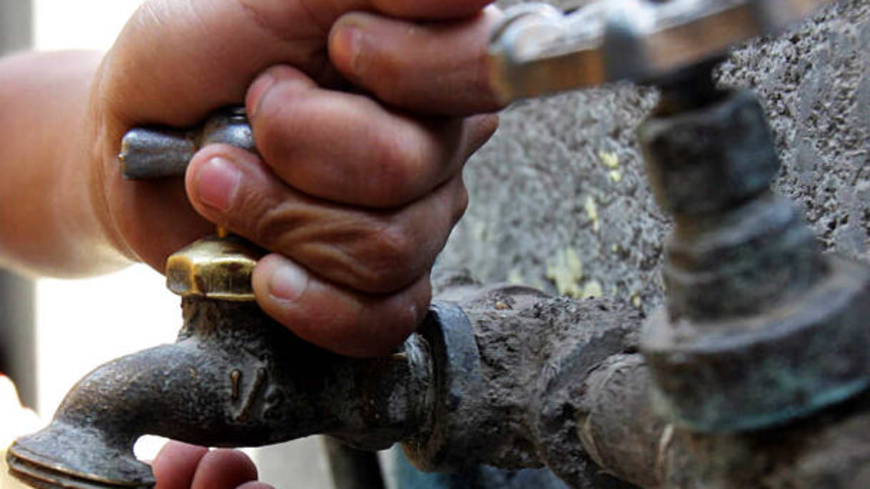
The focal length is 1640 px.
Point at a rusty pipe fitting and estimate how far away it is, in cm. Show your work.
Pixel: (219, 403)
Endpoints: (7, 451), (427, 362)
Apparent span = sqrt((427 - 7)**2 + (451 - 362)**2) = 429 px
Real span ~ 8.9 cm
Depth = focal length * real span / apparent span = 1640 * 8.9 / 429 = 34.0 cm
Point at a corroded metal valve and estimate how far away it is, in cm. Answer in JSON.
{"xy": [720, 175], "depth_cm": 26.3}
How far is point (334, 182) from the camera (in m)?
0.338
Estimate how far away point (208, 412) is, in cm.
33.9
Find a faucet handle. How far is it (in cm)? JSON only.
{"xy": [673, 12], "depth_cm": 24.6}
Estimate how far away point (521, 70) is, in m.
0.262
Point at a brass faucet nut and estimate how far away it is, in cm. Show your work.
Pixel: (215, 269)
Endpoints: (166, 273), (255, 266)
Apparent span = sqrt((255 - 166)**2 + (273 - 266)**2) = 89 px
Real span ~ 1.9 cm
Depth = focal length * real span / apparent span = 1640 * 1.9 / 89 = 35.0 cm
